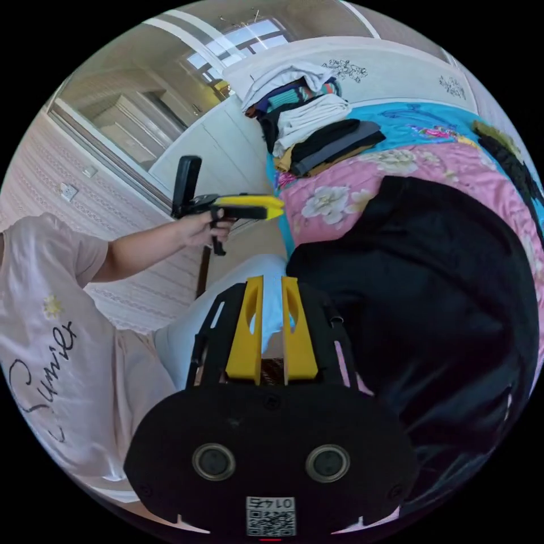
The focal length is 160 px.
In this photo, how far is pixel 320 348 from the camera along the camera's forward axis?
0.067m

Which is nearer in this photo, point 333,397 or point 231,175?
point 333,397

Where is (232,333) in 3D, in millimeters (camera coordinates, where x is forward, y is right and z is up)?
(75, -19, -27)

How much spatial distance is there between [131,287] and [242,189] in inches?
47.45

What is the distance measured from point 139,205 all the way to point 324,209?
5.039ft

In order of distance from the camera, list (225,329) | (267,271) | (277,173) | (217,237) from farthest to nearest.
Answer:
(277,173) → (267,271) → (217,237) → (225,329)

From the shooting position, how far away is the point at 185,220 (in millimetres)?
269

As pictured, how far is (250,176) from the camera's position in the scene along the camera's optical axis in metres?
1.173

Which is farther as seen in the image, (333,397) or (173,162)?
(173,162)

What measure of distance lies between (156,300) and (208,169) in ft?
3.717

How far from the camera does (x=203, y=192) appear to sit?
121.6 cm

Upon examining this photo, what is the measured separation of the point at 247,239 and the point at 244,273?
124.1 cm

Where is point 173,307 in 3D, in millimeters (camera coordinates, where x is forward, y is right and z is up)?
(1193, -844, -254)

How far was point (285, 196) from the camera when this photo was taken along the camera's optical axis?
508mm

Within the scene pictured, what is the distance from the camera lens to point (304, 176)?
18.61 inches

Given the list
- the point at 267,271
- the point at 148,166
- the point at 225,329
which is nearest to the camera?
the point at 225,329

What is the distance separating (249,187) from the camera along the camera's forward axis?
1.266 m

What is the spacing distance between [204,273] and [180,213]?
1.468 m

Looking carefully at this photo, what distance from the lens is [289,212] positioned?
0.468 m

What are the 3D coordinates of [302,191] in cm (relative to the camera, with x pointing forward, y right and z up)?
(45.4, 9.7, 27.3)

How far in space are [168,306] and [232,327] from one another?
1.385 m

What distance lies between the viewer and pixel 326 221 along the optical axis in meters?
0.367

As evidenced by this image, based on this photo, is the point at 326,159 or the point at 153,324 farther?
the point at 153,324
